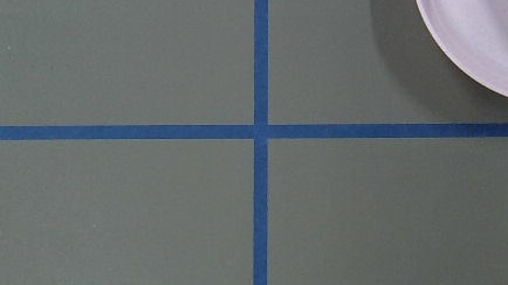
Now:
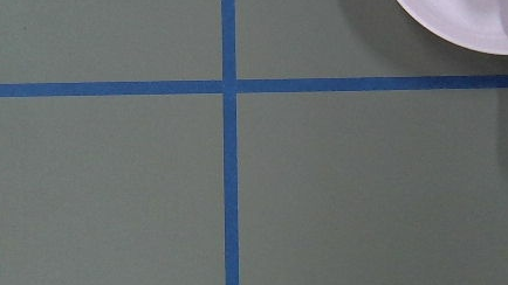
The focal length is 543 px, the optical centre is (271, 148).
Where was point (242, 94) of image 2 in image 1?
[274, 139]
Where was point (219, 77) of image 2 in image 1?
[250, 122]
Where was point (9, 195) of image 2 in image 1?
[35, 240]
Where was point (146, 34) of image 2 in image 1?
[176, 76]
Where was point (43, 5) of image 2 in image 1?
[71, 44]
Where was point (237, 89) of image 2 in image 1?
[268, 134]
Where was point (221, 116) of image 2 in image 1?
[252, 162]
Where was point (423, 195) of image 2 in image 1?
[461, 249]
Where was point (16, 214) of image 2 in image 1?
[42, 259]
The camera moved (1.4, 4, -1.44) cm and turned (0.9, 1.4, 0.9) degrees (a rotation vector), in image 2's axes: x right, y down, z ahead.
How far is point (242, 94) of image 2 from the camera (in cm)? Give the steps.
In image 1: (274, 139)
Lens distortion: small
Corrected for the turn = (274, 139) rotated by (-0.9, -1.4, -0.9) degrees = (261, 148)
Parallax in y = 148 − 94 = 54 px
Pixels from centre = 148 − 148 = 0 px
Depth = (focal length × move down − pixels from centre × move ahead) / parallax = (543 × 4 − 0 × (-1.44)) / 54 = (2172 − 0) / 54 = 2172 / 54 = 40.2 cm
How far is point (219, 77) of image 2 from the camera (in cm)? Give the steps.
In image 1: (250, 122)
Lens distortion: small
Corrected for the turn = (250, 122) rotated by (-0.9, -1.4, -0.9) degrees = (236, 131)
Parallax in y = 131 − 77 = 54 px
Pixels from centre = 131 − 148 = -17 px
Depth = (focal length × move down − pixels from centre × move ahead) / parallax = (543 × 4 − (-17) × (-1.44)) / 54 = (2172 − 24.48) / 54 = 2147.52 / 54 = 39.8 cm
